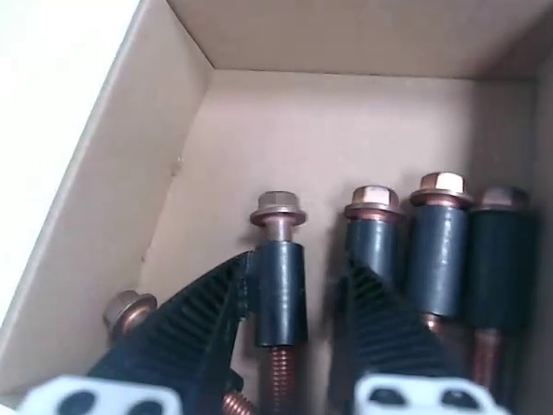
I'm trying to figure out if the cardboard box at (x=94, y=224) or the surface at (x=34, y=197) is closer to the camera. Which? the cardboard box at (x=94, y=224)
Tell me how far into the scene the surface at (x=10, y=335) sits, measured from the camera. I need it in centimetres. 13.0 centimetres
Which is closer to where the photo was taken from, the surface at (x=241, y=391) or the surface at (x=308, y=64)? the surface at (x=241, y=391)
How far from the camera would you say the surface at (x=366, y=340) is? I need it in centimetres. 9.5 centimetres
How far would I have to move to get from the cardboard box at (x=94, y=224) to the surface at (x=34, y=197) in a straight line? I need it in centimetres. 7.7 centimetres
